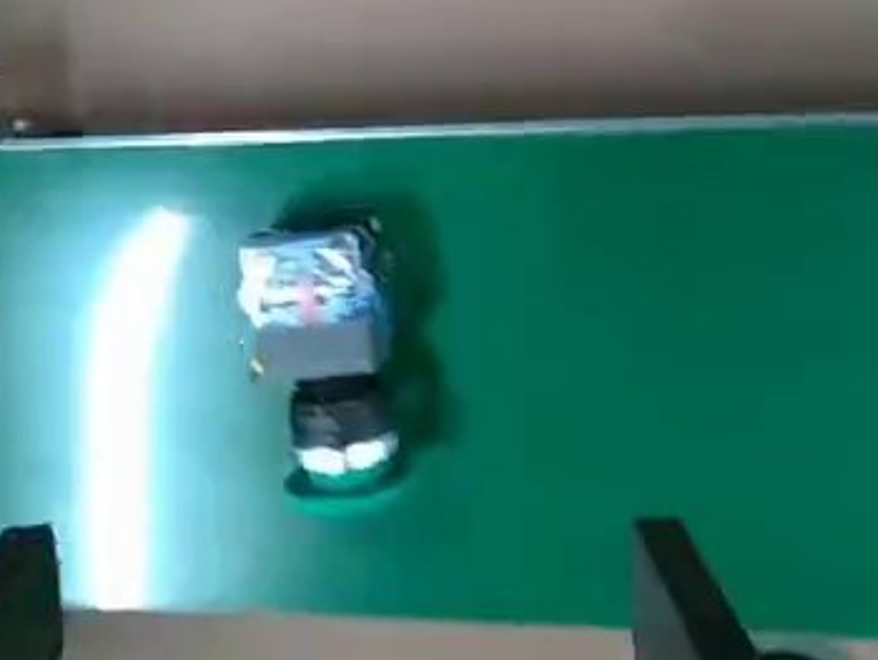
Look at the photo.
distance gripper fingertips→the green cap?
5.0 inches
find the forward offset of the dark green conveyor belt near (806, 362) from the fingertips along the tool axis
4.4 inches
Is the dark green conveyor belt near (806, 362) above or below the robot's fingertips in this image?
Above
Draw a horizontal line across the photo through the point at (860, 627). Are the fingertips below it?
No
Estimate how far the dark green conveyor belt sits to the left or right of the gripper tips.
Right by 4.7 inches
